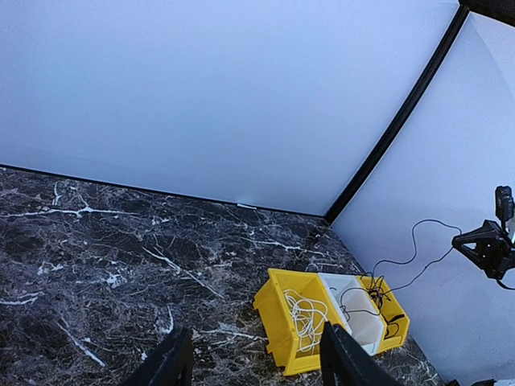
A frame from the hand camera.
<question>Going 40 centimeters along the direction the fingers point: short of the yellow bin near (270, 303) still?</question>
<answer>No</answer>
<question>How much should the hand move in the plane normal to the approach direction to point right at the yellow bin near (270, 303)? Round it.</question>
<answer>Right by 3 centimeters; down by 26 centimeters</answer>
